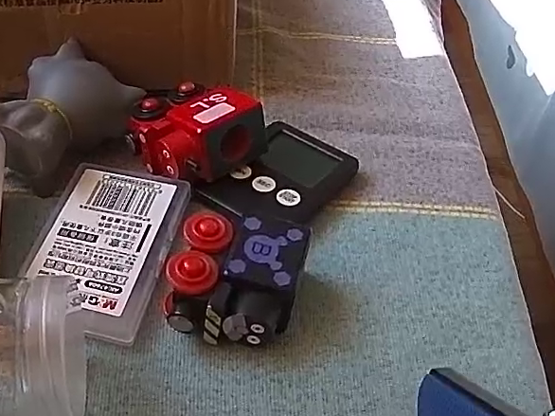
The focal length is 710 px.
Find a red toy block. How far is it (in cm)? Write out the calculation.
Position in the image: (204, 129)
Edge pixels: (134, 141), (263, 130)
Size in pixels = √((263 - 134)² + (141 - 130)²) = 129 px
Real size ≈ 6.0 cm
Distance from the camera = focal length × real size / size in pixels = 710 × 6.0 / 129 = 33.0 cm
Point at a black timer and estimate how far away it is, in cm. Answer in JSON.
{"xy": [283, 172], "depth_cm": 33.4}
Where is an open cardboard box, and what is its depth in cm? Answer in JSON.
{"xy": [26, 21], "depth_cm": 35.3}
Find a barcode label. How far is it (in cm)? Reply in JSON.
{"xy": [109, 242], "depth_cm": 29.9}
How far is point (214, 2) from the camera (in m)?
0.345
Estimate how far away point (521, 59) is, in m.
0.993
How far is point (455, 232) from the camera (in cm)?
31.9
